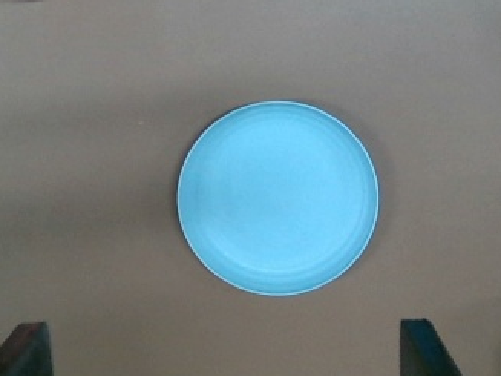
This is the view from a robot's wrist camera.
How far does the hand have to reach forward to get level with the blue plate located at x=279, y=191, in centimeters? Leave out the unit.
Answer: 44.2
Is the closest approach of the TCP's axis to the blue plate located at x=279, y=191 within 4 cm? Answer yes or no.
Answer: No.
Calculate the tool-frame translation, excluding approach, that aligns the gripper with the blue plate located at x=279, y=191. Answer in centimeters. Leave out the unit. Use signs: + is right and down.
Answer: [2.7, 7.2]
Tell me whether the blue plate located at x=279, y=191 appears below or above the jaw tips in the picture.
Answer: Above.
